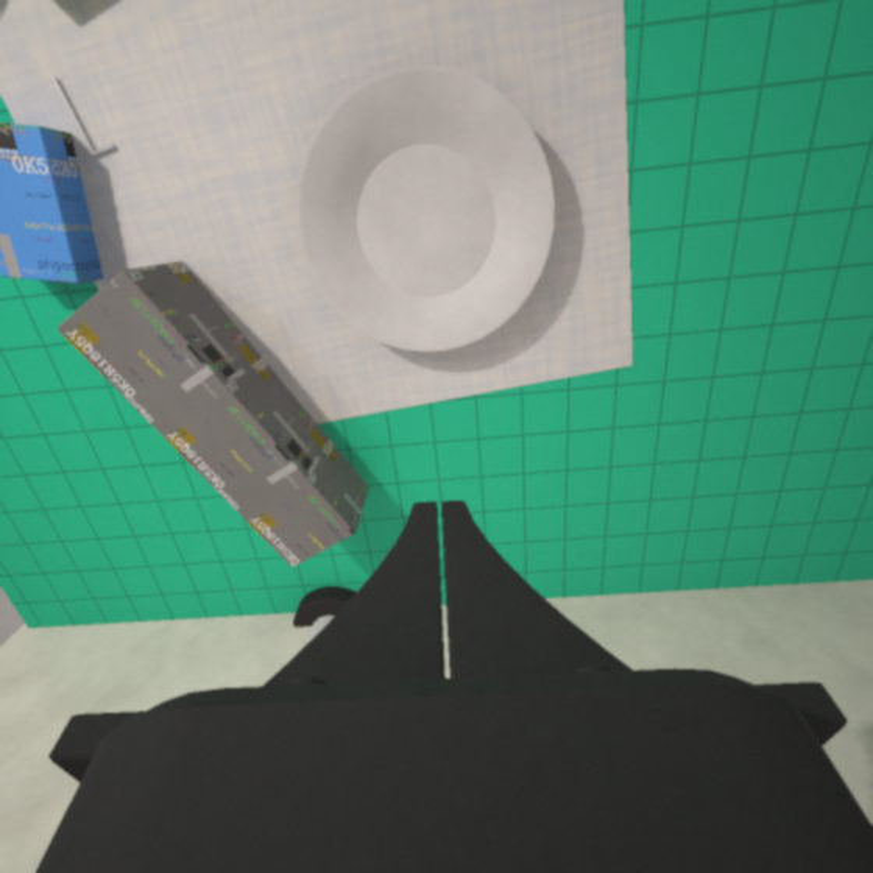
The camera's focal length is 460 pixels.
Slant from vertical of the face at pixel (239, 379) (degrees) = 0
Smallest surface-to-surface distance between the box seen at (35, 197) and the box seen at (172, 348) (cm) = 2.5
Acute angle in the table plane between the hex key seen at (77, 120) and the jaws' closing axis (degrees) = 75
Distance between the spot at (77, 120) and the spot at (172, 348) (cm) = 17.5
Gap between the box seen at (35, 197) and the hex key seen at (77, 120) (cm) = 0.8
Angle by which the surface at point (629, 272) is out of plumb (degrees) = 85
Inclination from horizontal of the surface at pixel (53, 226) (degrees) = 0
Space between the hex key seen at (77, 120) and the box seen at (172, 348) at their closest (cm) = 8.1
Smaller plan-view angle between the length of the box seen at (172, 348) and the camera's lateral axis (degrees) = 57
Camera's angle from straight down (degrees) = 25
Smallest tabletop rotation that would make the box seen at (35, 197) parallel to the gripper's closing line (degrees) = 84
